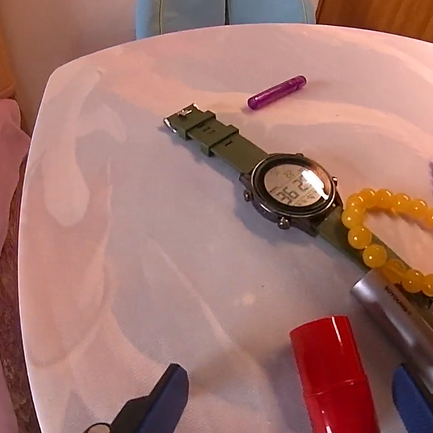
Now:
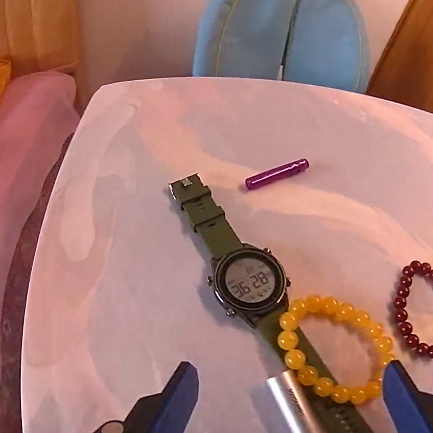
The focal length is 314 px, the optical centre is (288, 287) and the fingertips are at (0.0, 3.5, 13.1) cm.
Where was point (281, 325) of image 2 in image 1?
[346, 224]
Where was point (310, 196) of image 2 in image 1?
[318, 108]
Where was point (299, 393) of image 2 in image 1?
[396, 291]
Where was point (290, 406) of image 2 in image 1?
[391, 308]
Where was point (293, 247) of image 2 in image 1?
[323, 151]
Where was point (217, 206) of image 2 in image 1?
[227, 126]
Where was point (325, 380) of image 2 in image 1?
[414, 272]
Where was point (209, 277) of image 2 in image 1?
[245, 192]
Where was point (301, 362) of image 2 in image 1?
[383, 257]
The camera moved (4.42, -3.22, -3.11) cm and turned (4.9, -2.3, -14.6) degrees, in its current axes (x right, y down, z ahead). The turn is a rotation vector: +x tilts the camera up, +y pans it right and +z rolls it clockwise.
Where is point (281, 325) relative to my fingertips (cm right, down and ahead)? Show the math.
In image 1: (346, 224)
Lens distortion: small
Without the rotation = (346, 224) rotated by (-4.9, 2.3, 14.6) degrees = (369, 269)
Parallax in x = 369 - 281 = 88 px
Pixels from centre = 369 - 288 = 81 px
Depth = (focal length * move right - pixels from centre * move ahead) / parallax = (314 * 4.42 - 81 * (-3.11)) / 88 = (1387.88 - (-251.91)) / 88 = 1639.79 / 88 = 18.6 cm
Right of the camera = (x - centre x) * depth / focal length = (281 - 288) * 18.6 / 314 = -0.4 cm
Down from the camera = (y - centre y) * depth / focal length = (325 - 287) * 18.6 / 314 = 2.3 cm
Offset = (right, down, depth) - fingertips = (-0.4, 2.3, 18.6) - (0.0, 3.5, 13.1) = (-0.4, -1.2, 5.5) cm
Is that point where the fingertips would close? no
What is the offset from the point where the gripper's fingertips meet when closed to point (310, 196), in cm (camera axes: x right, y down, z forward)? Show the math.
In image 1: (318, 108)
Lens distortion: too large to triangulate
Depth ~ 24.6 cm
Right of the camera ~ 1.7 cm
Down from the camera ~ -7.4 cm
Offset = (right, down, depth) - fingertips = (1.7, -7.4, 24.6) - (0.0, 3.5, 13.1) = (1.7, -10.9, 11.5) cm
Is that point where the fingertips would close? no
